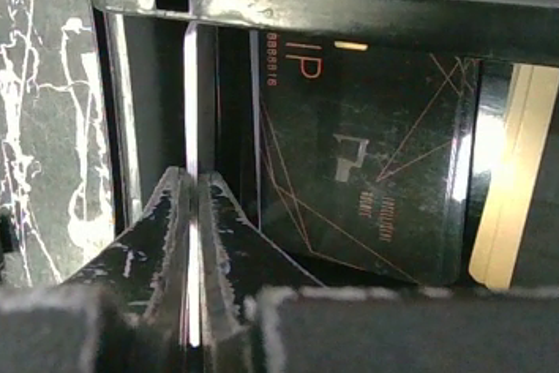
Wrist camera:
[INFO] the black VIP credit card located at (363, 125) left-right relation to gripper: right
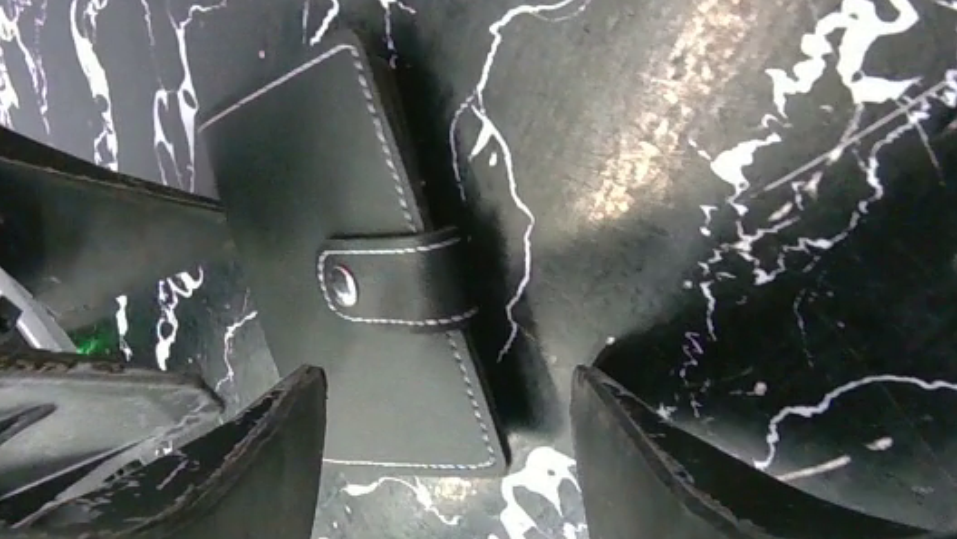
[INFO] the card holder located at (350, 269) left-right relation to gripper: left
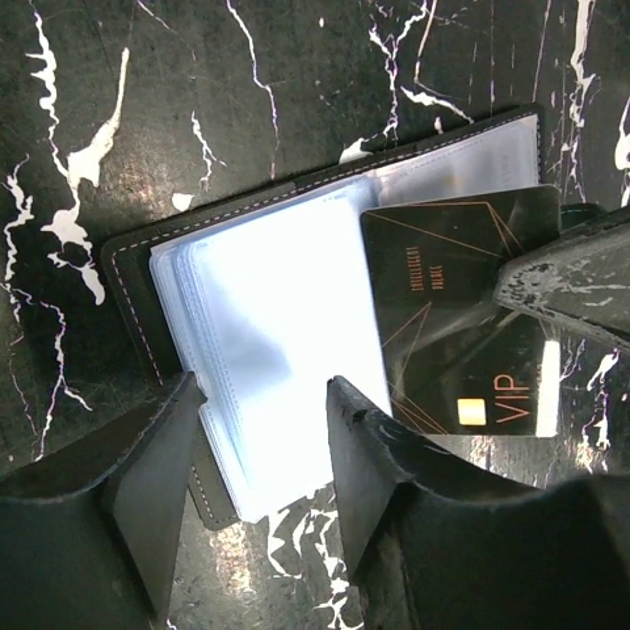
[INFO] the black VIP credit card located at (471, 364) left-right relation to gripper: right
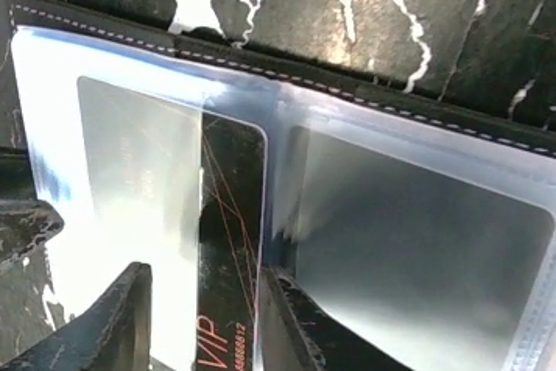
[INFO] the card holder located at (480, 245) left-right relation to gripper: right
